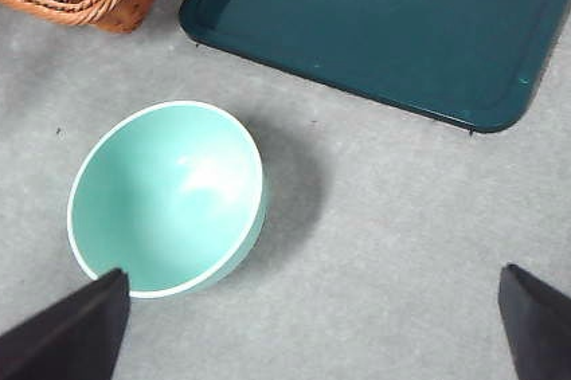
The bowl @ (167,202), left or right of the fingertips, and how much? 9.8 cm to the left
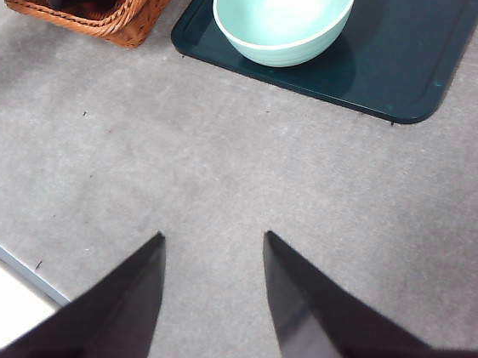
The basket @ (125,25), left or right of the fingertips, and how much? 8.5 cm to the left
